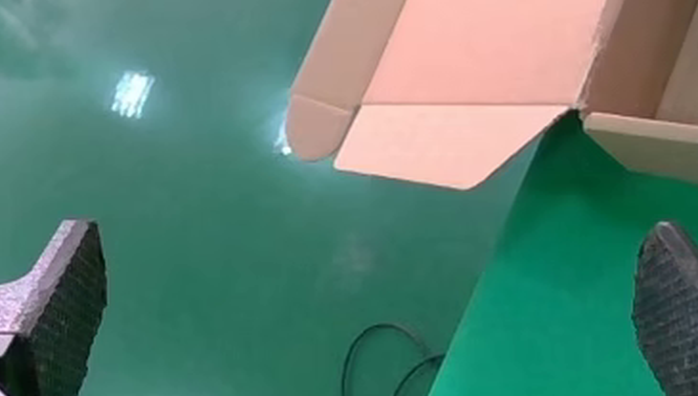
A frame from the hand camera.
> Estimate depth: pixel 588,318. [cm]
35.2 centimetres
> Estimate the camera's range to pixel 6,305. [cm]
12.6 centimetres
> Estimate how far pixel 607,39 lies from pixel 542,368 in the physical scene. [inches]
5.5 inches
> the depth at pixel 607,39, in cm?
34.9 centimetres
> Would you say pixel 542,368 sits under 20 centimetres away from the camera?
no
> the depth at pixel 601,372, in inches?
13.4 inches
